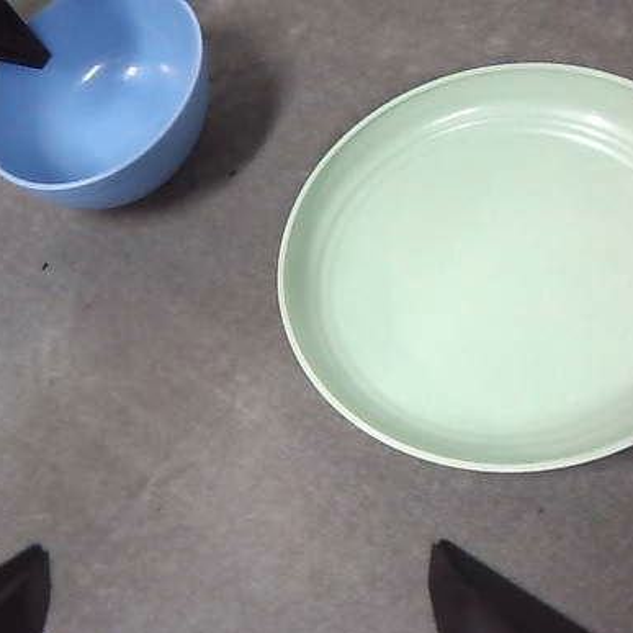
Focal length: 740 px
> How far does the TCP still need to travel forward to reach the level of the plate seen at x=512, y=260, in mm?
244 millimetres.
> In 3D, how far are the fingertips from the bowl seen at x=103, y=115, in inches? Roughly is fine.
16 inches.
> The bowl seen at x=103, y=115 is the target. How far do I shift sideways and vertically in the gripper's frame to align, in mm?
Left by 83 millimetres, up by 65 millimetres.
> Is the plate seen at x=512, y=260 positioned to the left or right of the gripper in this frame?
Right.
